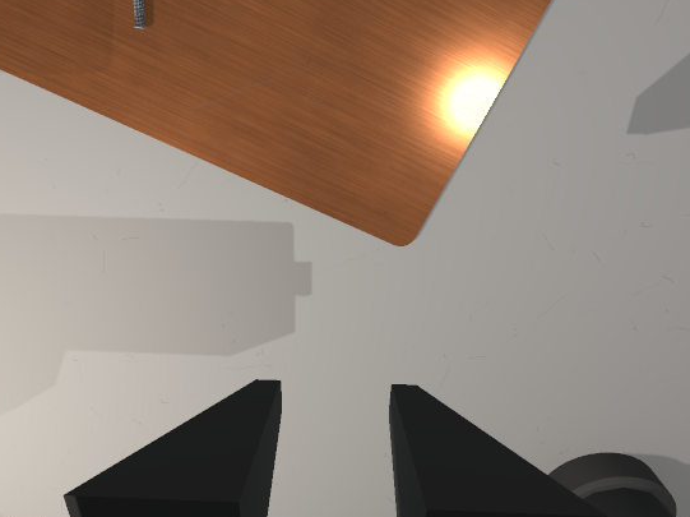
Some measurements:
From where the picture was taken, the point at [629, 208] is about 23.9 cm away.
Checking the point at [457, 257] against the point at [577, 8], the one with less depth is the point at [577, 8].
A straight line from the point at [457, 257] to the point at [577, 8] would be 13.7 cm long.
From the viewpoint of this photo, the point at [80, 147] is 22.6 cm away.
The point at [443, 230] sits 24.5 cm from the camera.
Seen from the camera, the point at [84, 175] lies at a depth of 23.2 cm.
